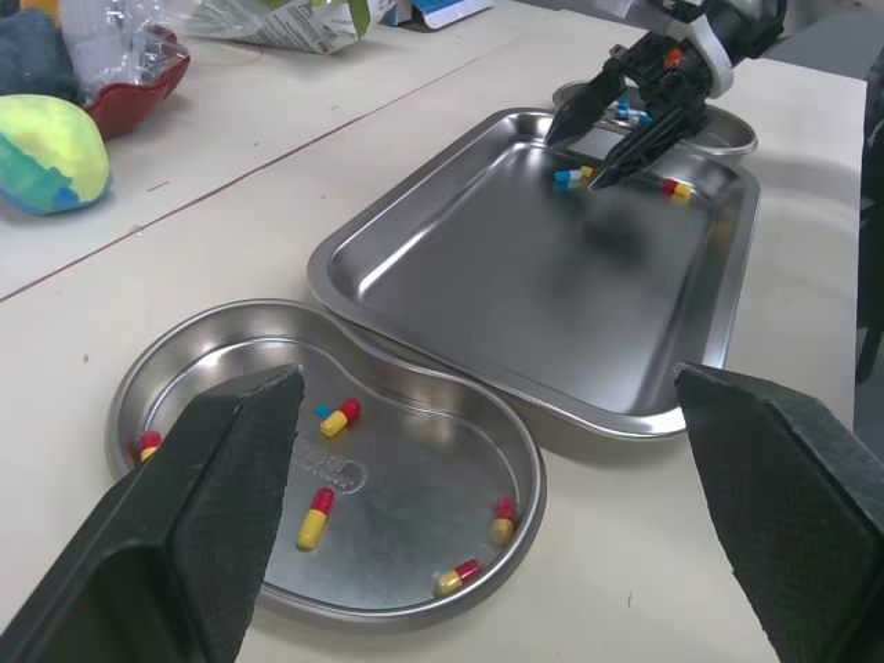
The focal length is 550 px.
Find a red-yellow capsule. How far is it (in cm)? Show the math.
Location: (323, 500)
Endpoints: (303, 548), (328, 488)
Apparent size = √((328 − 303)² + (548 − 488)²) = 65 px
Real size ≈ 2.3 cm
Distance = focal length × real size / apparent size = 550 × 2.3 / 65 = 19.5 cm
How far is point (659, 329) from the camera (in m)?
0.299
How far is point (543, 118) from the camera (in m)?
0.453
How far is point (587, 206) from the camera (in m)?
0.393
